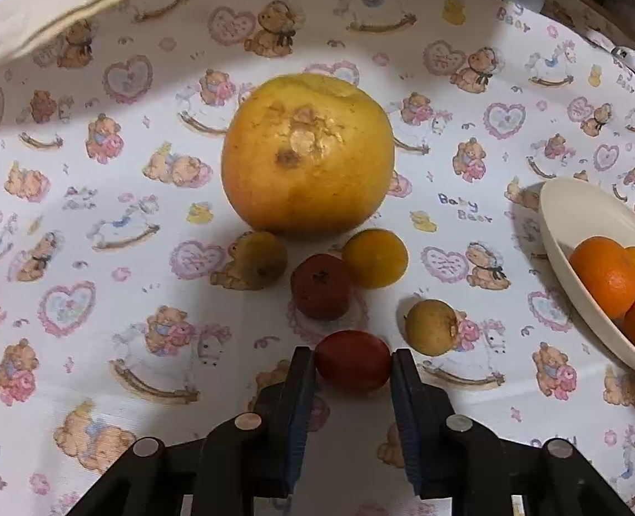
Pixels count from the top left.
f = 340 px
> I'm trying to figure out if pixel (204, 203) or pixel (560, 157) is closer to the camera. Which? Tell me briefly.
Pixel (204, 203) sits closer.
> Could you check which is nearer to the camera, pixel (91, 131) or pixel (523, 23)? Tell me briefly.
Pretty sure it's pixel (523, 23).
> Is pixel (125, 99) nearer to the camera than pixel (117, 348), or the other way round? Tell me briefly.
That would be pixel (117, 348).
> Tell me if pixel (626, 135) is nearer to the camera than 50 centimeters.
yep
